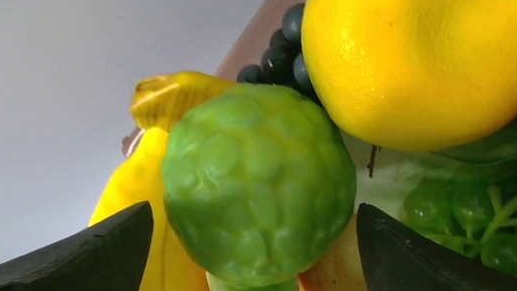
If a sideways scanning beam hits the yellow lemon located at (432, 30) after the bumpy green fruit located at (260, 172), is it travelling toward the left or right?
Right.
Tapping the yellow lemon located at (432, 30) on its right edge sends it which way, away from the centre or toward the centre of the image?
Toward the centre.
Reading the photo row by row from the top, which of the bumpy green fruit located at (260, 172) or the yellow lemon located at (432, 30) would you reach first?
The yellow lemon.
